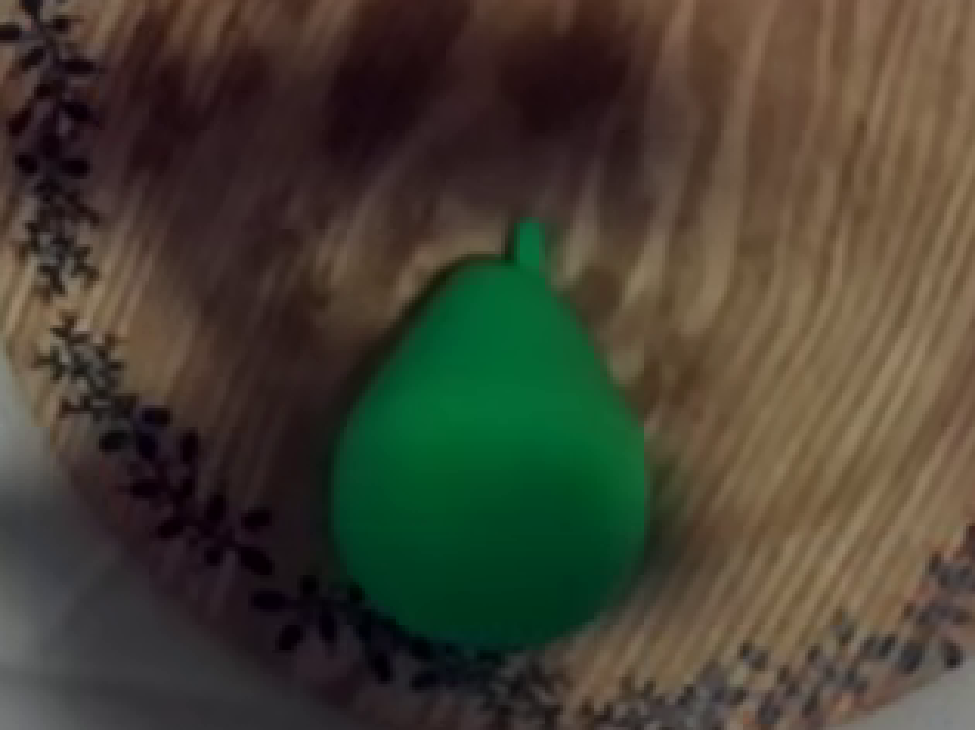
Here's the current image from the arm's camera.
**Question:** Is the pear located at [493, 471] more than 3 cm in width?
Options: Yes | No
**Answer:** Yes

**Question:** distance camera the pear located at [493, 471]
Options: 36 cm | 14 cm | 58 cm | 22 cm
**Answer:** 22 cm

